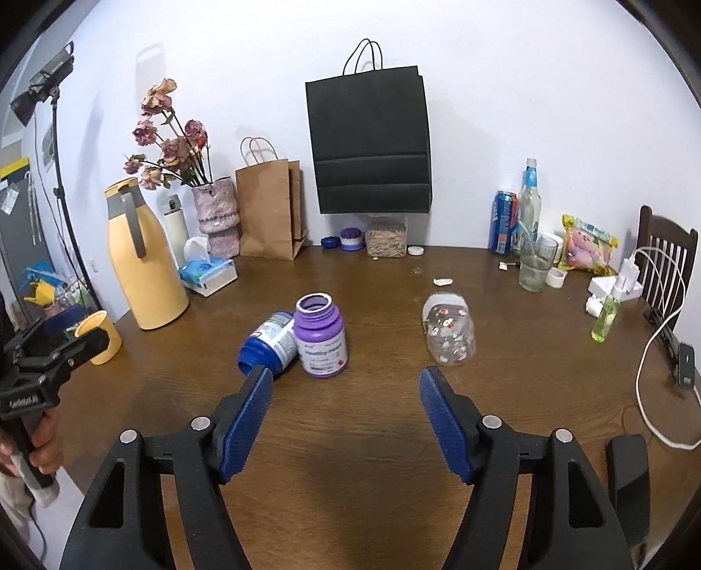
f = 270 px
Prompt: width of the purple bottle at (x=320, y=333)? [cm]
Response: Roughly 6.0 centimeters.

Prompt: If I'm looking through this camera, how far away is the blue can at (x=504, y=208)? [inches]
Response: Roughly 22.0 inches.

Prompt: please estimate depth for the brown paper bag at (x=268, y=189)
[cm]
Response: Roughly 64.1 centimeters.

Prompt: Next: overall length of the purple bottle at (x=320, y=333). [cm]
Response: Roughly 10.8 centimeters.

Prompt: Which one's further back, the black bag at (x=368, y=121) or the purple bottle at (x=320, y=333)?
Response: The black bag.

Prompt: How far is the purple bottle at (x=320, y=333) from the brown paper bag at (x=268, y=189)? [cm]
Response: Roughly 49.5 centimeters.

